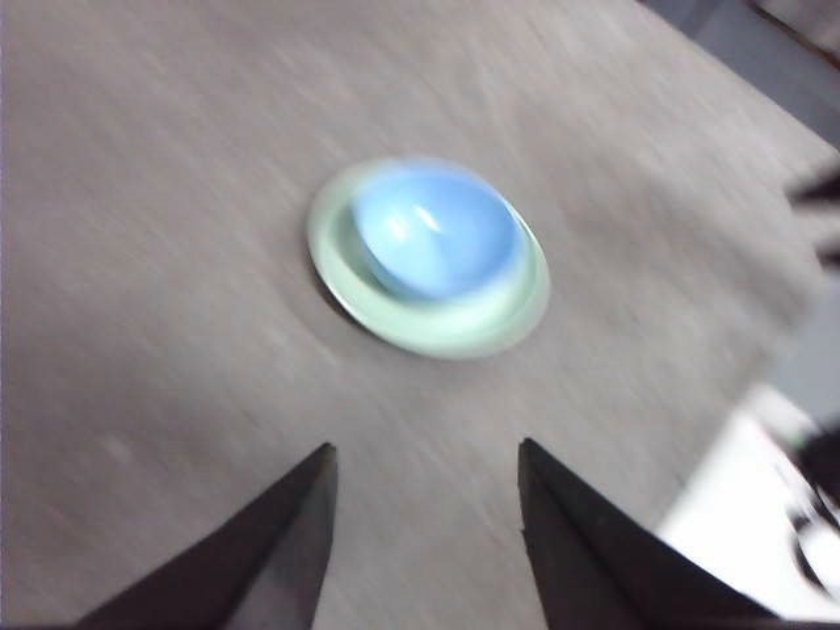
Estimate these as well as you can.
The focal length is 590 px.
Prompt: Side of the plate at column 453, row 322 with respect to the end effector: left or right?
Response: Right for the plate.

Prompt: How far off are the gripper fingertips from the bowl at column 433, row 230? No need to be exact.
Response: Roughly 420 millimeters.

Prompt: I'd like the distance from the camera to the plate. No need to be exact.
Response: Somewhere near 490 millimeters.

